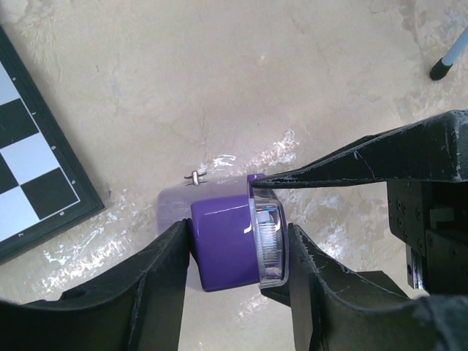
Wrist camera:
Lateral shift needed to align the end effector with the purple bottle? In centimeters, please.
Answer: Probably 0.1 cm left.
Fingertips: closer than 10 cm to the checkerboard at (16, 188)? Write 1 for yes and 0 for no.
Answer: 0
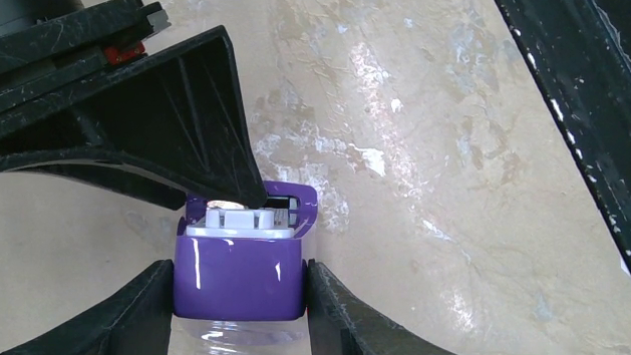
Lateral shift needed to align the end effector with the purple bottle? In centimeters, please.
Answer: Probably 0.3 cm right.
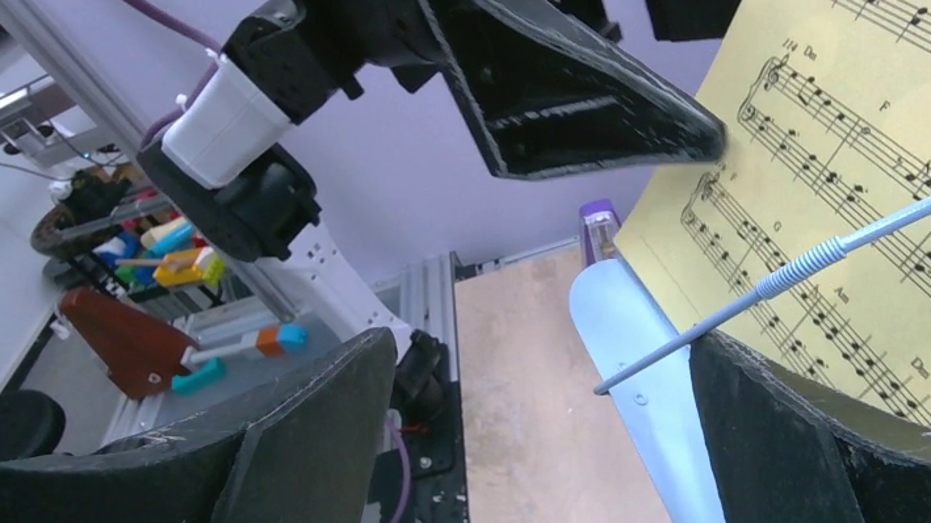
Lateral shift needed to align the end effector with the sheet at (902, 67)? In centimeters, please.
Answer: Probably 9.9 cm right.
